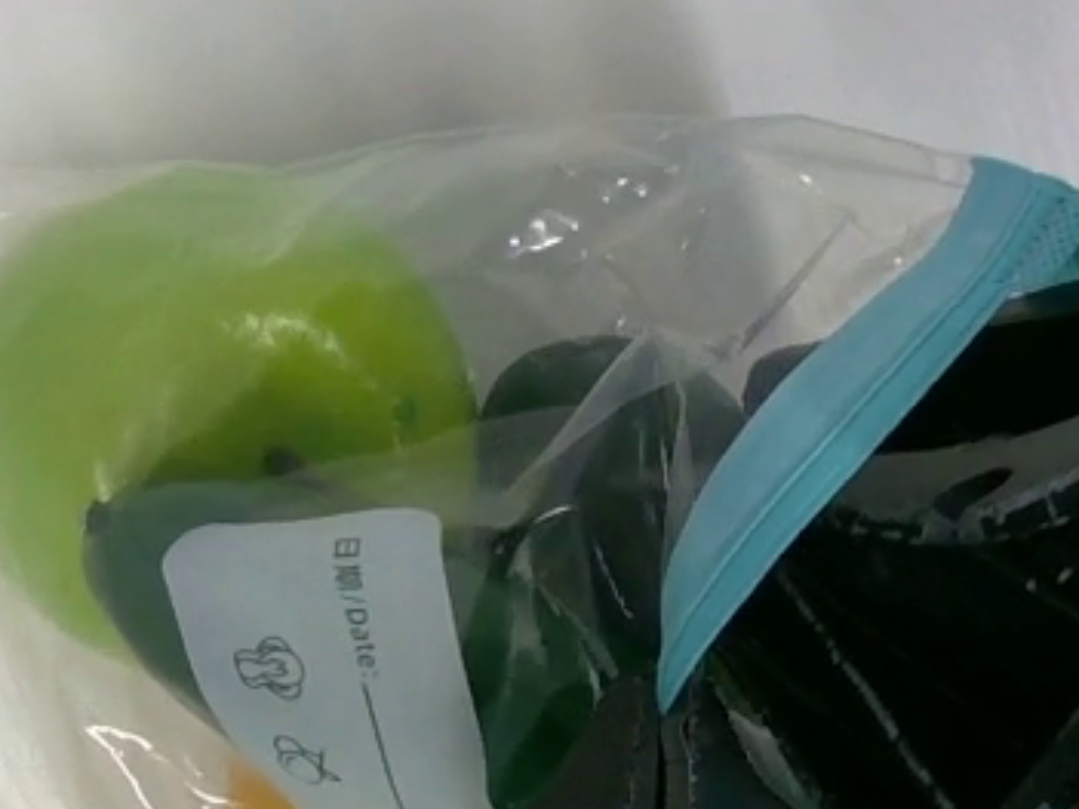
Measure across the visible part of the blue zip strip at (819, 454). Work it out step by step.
True size ≈ 6.5 cm
Opposite edges: (665, 631), (1058, 182)
Size in the image = √((1058 - 665)² + (631 - 182)²) = 597 px
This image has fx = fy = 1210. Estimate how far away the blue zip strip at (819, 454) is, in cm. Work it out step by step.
Depth = focal length × true size / size in the image = 1210 × 6.5 / 597 = 13.2 cm
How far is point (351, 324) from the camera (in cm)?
17.1
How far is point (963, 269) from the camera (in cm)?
12.9
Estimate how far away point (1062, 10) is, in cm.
26.6
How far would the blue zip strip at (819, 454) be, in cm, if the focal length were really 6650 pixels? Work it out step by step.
Depth = focal length × true size / size in the image = 6650 × 6.5 / 597 = 72.4 cm
